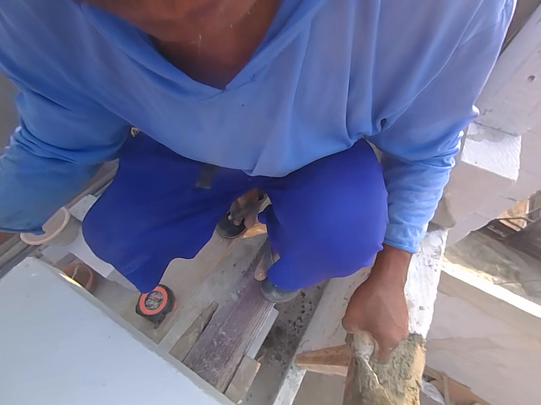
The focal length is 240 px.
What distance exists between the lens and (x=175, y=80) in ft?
0.577

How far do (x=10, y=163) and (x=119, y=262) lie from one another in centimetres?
20.2

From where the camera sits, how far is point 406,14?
0.147 meters

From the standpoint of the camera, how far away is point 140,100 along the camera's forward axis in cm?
24.2

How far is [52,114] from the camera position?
0.861ft

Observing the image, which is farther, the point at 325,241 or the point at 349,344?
the point at 349,344

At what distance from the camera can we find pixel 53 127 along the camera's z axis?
29.1 cm

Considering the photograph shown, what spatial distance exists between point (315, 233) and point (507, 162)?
458mm

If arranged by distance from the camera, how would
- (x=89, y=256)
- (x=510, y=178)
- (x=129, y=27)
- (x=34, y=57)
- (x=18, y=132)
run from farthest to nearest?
1. (x=89, y=256)
2. (x=510, y=178)
3. (x=18, y=132)
4. (x=34, y=57)
5. (x=129, y=27)

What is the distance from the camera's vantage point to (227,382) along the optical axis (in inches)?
17.74

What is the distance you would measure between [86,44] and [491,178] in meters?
0.632

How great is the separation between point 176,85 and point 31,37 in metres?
0.130

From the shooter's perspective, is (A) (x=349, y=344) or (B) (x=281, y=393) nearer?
(A) (x=349, y=344)

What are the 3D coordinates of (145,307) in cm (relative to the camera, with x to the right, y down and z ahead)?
(-25.3, 21.3, 47.8)

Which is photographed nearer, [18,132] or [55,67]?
[55,67]

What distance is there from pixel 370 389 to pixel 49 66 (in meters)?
0.482

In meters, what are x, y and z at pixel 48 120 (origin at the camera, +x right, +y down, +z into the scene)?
(-0.264, -0.098, 0.280)

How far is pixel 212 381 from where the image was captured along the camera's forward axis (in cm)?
44.9

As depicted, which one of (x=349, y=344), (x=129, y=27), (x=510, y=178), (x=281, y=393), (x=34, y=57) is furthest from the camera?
(x=281, y=393)

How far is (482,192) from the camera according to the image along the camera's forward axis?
47.4 cm

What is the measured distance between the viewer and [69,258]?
67.65 inches

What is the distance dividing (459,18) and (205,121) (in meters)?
0.193

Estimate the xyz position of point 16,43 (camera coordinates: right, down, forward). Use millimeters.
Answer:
(-209, -131, 194)
